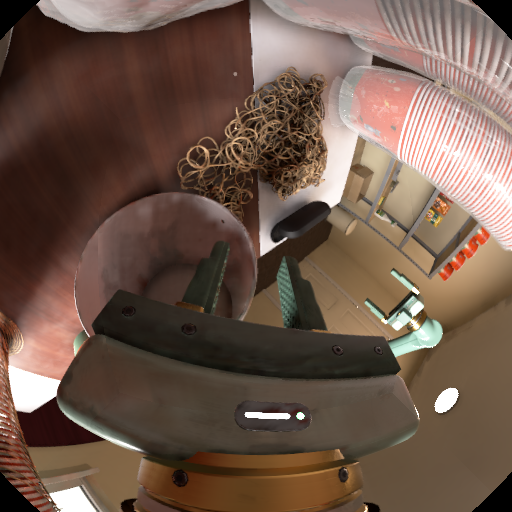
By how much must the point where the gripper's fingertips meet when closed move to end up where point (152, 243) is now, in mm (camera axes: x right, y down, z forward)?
(-136, -20, 91)

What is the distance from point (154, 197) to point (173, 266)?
13.0cm

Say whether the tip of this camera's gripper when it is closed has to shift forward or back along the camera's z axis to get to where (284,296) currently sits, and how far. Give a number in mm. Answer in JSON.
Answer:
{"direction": "back", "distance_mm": 28}

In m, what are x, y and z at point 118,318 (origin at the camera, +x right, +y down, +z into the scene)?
(-0.042, 0.019, 0.050)

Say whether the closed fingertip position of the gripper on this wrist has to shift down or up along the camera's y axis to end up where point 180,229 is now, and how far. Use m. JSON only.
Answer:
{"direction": "up", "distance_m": 0.037}

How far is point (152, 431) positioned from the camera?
0.087 feet

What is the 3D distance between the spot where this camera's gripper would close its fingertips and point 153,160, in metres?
0.151

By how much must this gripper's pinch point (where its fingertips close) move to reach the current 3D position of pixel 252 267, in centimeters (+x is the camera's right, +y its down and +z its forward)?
(-0.2, 0.7, 1.7)

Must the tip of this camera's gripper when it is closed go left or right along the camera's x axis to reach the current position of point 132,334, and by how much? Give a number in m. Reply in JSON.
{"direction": "left", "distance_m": 0.034}

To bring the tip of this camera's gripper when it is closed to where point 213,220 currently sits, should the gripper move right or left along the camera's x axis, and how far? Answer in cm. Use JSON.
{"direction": "left", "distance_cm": 4.6}

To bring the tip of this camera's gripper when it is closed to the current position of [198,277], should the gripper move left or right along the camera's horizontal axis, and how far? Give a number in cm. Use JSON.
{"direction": "left", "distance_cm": 2.8}

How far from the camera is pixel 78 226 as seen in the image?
157 millimetres

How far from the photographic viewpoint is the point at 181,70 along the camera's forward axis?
0.410ft

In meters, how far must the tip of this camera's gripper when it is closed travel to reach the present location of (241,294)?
0.072

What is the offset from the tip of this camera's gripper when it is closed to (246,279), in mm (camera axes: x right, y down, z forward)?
(-8, 19, 39)

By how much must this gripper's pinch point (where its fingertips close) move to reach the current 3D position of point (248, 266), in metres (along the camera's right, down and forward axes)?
(-0.006, 0.007, 0.033)

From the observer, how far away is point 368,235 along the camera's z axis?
246.5 cm

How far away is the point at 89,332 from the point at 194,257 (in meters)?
0.189

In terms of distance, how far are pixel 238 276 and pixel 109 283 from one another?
0.156m

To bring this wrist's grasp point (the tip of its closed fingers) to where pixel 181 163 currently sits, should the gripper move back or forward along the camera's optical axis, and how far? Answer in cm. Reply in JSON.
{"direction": "forward", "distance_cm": 5.0}
